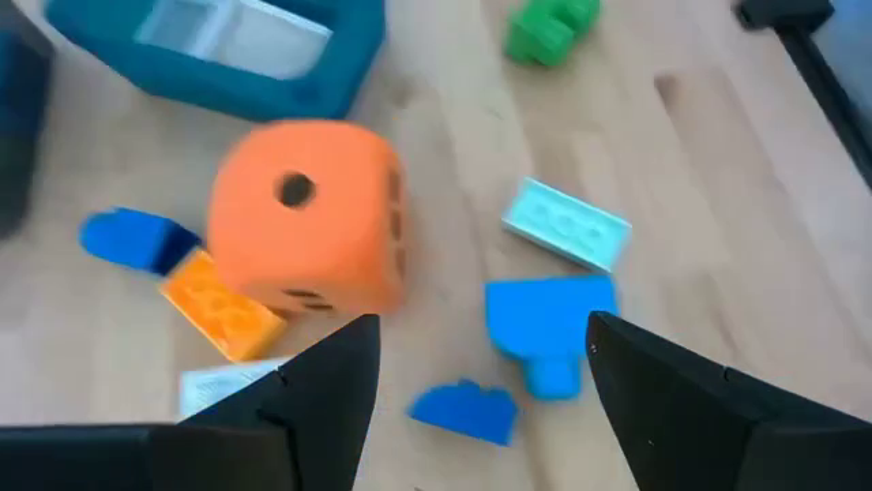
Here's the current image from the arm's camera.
Prompt: From the camera's view, the green block at x=551, y=27 is on which side of the orange brick at x=224, y=303: right or left?
Response: right

Prompt: If you number the objects in this photo along a horizontal line so that the pale teal block at x=568, y=227 gets a smaller number than the orange die at x=312, y=212, do you start counting from the left or right?
Response: right

Prompt: After mirroring the image left-to-right, would the orange die at x=312, y=212 sit to the right or left of the smaller blue block at x=465, y=408?
Response: right

Prompt: Are both of these false from the camera's view: 'the pale teal block at x=568, y=227 is left of the gripper' and 'the gripper is right of the pale teal block at x=568, y=227'?
Response: yes

Prompt: Reading the objects left to right like words in a sentence, does the orange brick at x=224, y=303 come after or before the smaller blue block at x=465, y=408?
Response: before

